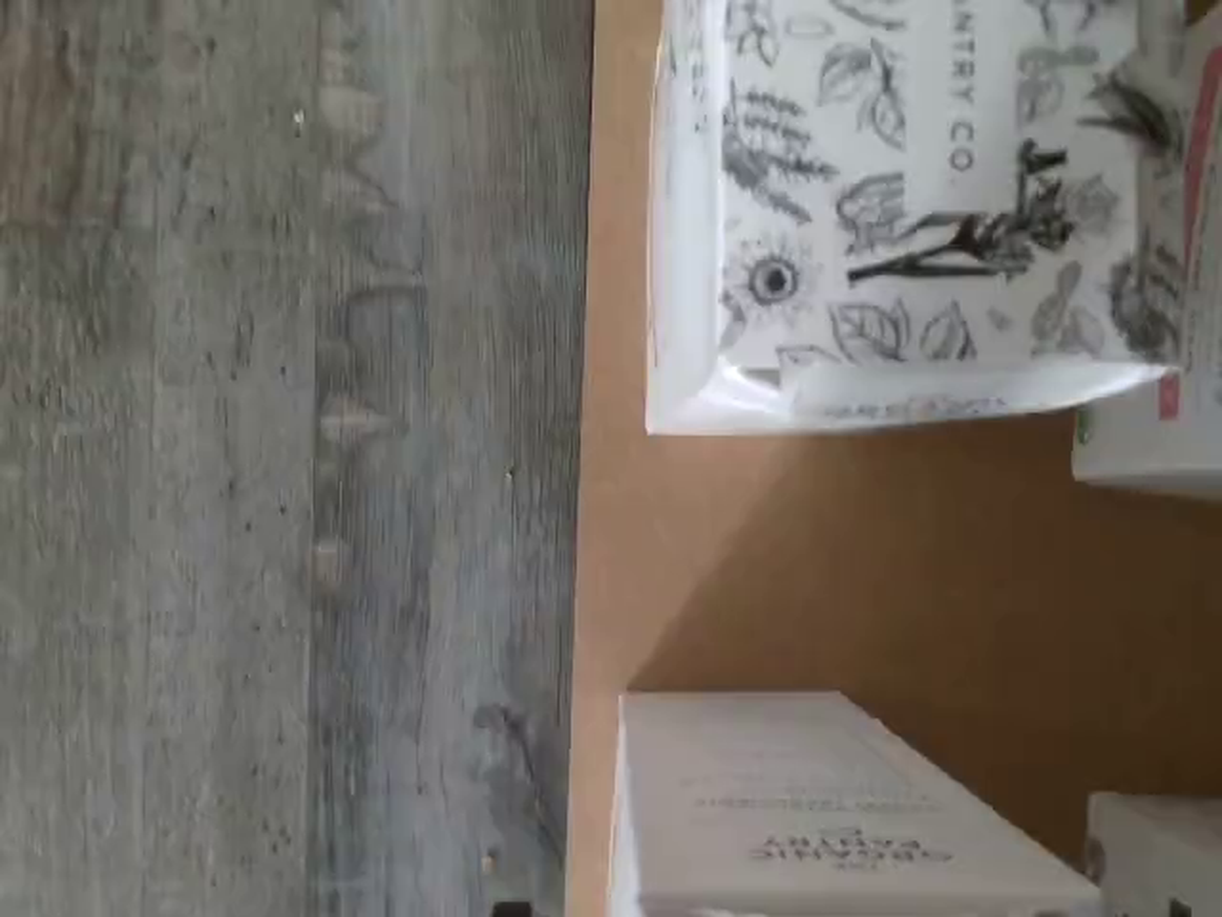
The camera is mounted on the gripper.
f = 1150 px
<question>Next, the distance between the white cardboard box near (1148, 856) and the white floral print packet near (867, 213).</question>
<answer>~8.7 inches.</answer>
